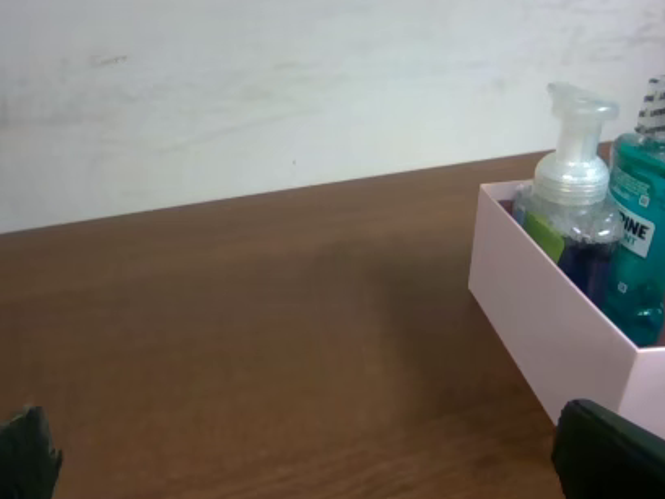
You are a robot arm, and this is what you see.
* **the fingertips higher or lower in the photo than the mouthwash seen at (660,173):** Lower.
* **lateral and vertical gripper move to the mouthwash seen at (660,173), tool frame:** Right: 20.6cm, down: 2.6cm.
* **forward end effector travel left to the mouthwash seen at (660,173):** 22.5cm.
